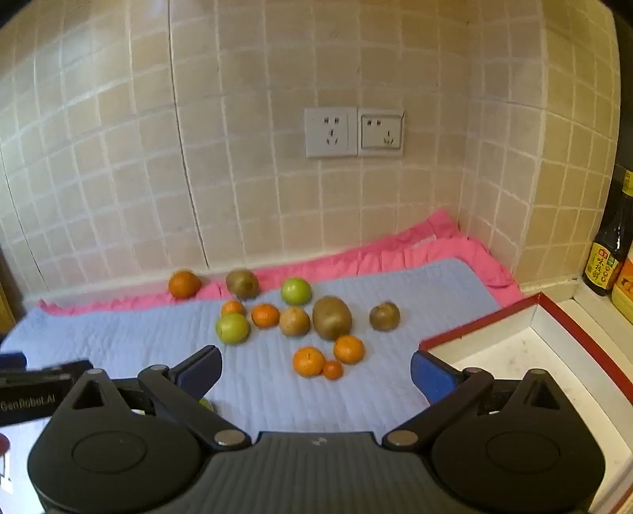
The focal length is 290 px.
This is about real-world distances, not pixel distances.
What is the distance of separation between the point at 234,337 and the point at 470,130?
0.565m

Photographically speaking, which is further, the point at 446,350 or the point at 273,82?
the point at 273,82

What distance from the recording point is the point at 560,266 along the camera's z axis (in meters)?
0.459

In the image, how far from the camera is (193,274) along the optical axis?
51.5cm

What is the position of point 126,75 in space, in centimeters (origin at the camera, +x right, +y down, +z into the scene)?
(-31.4, -33.0, 31.8)

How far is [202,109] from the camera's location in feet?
1.276

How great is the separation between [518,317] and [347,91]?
43.3cm

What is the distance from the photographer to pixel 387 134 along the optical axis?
18.24 inches

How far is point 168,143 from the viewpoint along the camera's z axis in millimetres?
408

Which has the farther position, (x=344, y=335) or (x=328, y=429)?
(x=344, y=335)

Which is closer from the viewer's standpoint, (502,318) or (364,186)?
(502,318)

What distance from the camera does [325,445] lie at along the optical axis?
0.054 metres

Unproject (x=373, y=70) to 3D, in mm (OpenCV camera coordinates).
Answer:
(88, -342, 395)

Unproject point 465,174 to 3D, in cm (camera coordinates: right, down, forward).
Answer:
(30.2, -21.5, 53.3)

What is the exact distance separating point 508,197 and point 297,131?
0.410 meters

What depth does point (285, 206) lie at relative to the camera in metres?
0.516

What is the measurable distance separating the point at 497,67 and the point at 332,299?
559mm

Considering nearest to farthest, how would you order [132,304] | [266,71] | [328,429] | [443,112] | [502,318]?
[328,429], [502,318], [266,71], [443,112], [132,304]

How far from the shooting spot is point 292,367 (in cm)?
36.8

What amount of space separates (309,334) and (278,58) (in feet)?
1.397

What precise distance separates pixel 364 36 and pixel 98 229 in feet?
1.947

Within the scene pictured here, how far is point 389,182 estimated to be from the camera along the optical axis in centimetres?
52.1

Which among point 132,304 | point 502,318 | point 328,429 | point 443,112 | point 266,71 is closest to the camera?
point 328,429
